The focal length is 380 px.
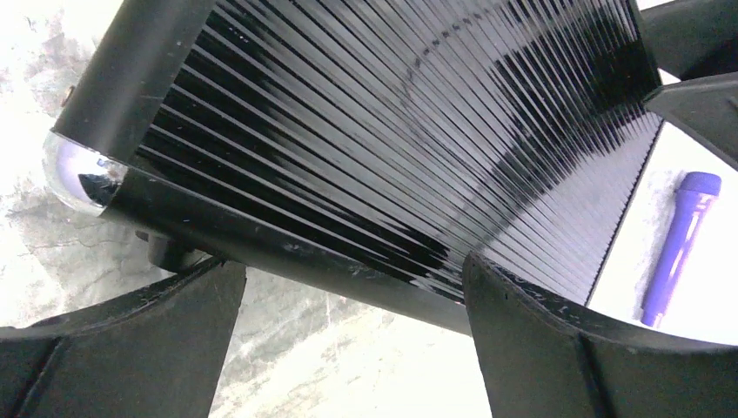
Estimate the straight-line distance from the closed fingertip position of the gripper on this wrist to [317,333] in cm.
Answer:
7.6

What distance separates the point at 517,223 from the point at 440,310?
5.8cm

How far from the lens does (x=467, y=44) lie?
5.34 inches

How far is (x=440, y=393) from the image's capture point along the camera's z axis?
0.29 m

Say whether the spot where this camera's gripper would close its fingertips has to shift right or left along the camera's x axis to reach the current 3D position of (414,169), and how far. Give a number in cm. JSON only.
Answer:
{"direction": "right", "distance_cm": 2.2}

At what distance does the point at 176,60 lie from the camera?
81 millimetres

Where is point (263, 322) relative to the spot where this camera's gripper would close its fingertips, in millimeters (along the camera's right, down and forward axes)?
(-45, 37, 33)

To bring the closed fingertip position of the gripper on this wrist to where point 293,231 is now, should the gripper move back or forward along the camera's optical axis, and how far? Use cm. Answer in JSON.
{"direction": "back", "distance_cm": 4.2}

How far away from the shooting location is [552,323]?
0.255ft

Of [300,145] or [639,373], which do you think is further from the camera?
[300,145]

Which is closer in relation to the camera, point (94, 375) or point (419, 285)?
point (94, 375)

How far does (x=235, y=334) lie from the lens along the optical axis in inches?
6.88

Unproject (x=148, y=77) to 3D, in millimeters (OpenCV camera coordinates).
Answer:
(-47, -28, 79)

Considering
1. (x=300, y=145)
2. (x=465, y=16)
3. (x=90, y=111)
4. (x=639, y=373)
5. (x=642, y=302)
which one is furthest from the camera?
(x=642, y=302)

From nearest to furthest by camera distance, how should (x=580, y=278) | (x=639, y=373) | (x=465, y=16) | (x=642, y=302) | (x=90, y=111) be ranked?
(x=639, y=373)
(x=90, y=111)
(x=465, y=16)
(x=580, y=278)
(x=642, y=302)

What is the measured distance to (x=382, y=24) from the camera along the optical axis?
0.11 m

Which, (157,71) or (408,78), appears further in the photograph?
(408,78)

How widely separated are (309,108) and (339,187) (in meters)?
0.03

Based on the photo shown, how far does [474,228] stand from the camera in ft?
0.52

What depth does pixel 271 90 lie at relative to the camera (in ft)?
0.31

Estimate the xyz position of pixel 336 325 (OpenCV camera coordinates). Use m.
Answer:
(-0.018, 0.064, 0.210)

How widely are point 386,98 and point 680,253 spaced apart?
61.7 centimetres

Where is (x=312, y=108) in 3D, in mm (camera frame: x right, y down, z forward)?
(-15, -28, 103)

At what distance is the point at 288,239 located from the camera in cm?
10.6

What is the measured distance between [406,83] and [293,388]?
168 millimetres

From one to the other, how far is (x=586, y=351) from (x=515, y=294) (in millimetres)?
32

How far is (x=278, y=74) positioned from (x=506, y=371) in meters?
0.10
